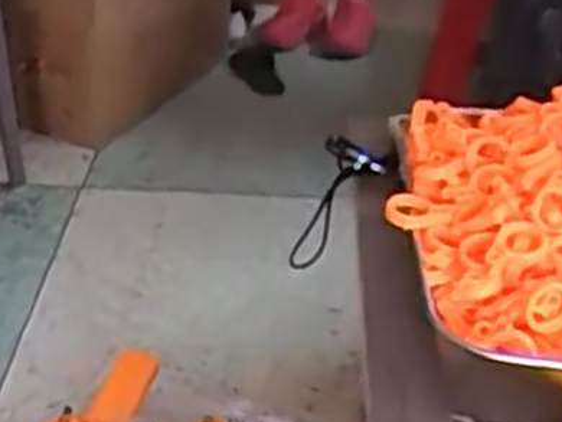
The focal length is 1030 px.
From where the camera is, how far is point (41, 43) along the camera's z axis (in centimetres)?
193.2

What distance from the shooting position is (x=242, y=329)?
61.10 inches

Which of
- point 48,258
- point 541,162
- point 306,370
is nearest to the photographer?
point 541,162

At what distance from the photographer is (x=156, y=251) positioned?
5.551 feet

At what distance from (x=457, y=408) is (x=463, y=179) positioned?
11.9 centimetres

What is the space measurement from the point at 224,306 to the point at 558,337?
112.9 cm

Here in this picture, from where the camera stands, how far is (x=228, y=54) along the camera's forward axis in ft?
7.372

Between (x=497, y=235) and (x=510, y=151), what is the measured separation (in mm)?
61

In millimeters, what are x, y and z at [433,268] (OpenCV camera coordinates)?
(73, 28, 497)

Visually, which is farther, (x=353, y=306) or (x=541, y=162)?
(x=353, y=306)

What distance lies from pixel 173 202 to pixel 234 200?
0.107 metres

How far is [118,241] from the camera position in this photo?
172.6cm

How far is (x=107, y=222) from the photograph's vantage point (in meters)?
1.766

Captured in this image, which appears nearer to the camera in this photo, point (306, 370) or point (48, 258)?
point (306, 370)

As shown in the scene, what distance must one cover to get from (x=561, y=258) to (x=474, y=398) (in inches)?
3.00

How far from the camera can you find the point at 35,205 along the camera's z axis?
1.799m

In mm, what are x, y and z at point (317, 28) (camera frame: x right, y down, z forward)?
(82, -414, 2314)

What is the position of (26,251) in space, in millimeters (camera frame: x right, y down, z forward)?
(-435, 69, 1738)

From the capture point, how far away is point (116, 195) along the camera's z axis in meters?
1.831

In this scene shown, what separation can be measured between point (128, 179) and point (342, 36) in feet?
1.957

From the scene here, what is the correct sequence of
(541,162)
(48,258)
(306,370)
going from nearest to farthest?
(541,162) → (306,370) → (48,258)

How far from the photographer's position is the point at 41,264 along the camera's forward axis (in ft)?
5.638

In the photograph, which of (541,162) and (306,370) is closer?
(541,162)
